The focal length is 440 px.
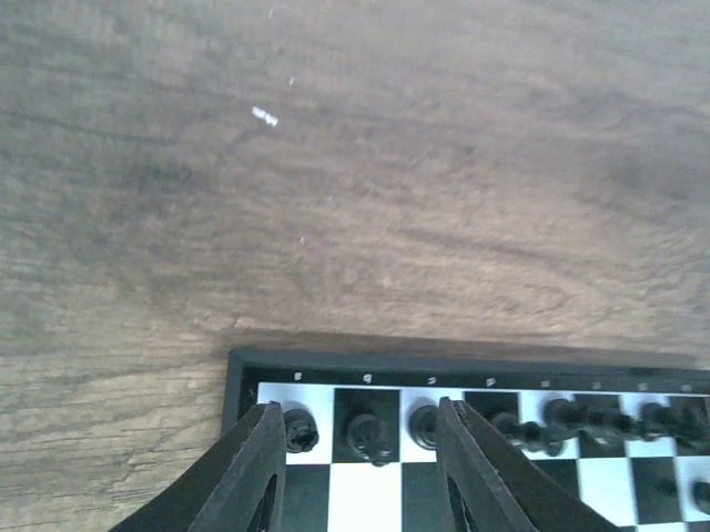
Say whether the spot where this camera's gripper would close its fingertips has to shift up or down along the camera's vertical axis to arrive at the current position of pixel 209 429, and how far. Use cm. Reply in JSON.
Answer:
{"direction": "down", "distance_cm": 3.6}

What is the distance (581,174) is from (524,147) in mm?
45

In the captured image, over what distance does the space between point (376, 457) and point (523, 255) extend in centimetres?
14.6

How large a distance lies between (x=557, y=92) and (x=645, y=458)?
9.30 inches

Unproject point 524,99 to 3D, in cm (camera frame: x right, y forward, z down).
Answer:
(11.1, 29.2, -11.5)

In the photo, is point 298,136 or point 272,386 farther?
point 298,136

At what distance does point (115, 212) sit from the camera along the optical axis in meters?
0.20

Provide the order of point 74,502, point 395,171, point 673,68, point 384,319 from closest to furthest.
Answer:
1. point 74,502
2. point 384,319
3. point 395,171
4. point 673,68

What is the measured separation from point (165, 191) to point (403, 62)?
0.539 feet

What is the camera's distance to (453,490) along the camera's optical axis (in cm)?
8.7

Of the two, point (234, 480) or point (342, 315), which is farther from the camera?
point (342, 315)

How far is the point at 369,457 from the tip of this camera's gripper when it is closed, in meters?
0.10

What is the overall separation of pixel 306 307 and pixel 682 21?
40.4cm

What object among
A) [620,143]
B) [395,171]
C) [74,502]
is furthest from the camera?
[620,143]

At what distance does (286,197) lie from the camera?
8.96 inches

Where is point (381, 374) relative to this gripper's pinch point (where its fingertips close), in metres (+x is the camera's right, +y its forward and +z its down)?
(0.009, 0.105, 0.013)

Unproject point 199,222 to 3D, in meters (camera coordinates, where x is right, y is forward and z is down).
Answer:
(-0.078, 0.212, -0.023)

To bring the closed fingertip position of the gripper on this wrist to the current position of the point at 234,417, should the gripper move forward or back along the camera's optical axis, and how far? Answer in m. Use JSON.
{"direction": "forward", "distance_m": 0.087}

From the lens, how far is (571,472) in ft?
0.70

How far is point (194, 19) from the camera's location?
0.24 m

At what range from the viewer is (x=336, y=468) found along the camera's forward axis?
18.5 centimetres

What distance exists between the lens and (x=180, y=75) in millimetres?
229

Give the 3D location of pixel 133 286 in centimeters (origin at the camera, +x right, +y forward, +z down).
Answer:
(-10.3, 19.6, 0.8)

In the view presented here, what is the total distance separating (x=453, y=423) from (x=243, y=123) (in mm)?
199

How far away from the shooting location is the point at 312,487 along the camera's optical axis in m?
0.18

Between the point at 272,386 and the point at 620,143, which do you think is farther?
the point at 620,143

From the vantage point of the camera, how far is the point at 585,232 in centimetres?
27.6
